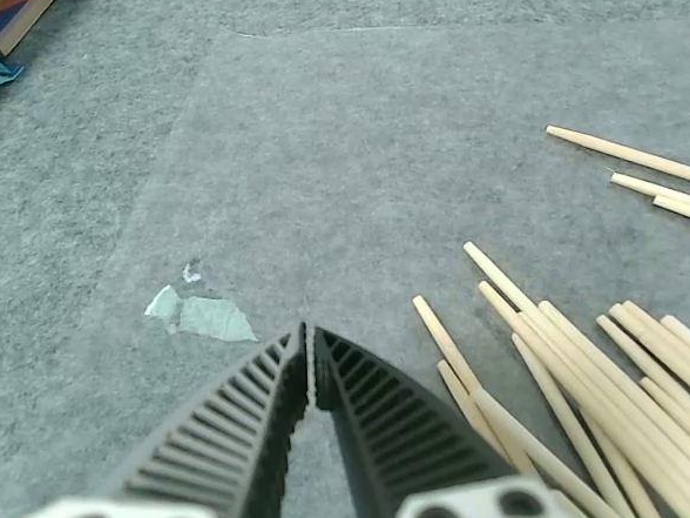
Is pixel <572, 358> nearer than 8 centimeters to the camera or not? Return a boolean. False
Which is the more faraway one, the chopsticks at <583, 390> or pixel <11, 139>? pixel <11, 139>
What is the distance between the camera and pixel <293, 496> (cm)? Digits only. 18.9
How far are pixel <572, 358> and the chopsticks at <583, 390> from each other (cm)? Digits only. 1.3
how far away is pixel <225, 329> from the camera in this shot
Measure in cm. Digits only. 23.1
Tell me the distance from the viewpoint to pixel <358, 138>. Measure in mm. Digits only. 287
